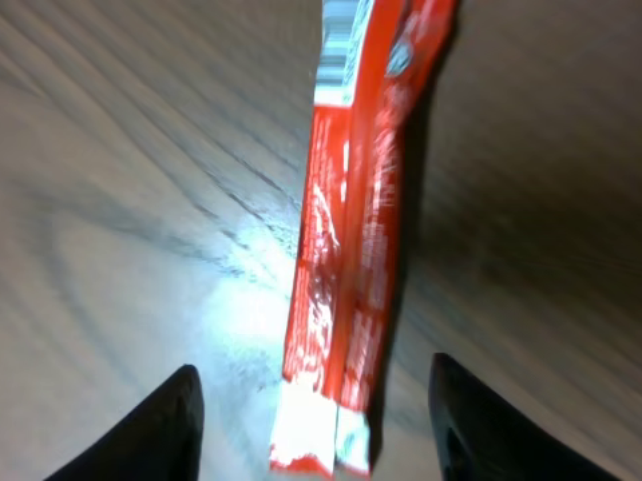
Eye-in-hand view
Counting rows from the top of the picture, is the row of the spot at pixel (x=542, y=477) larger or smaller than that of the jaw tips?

larger

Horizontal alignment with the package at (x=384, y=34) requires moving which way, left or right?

right

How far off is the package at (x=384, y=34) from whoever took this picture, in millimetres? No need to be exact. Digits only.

101

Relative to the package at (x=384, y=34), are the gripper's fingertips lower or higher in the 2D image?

lower

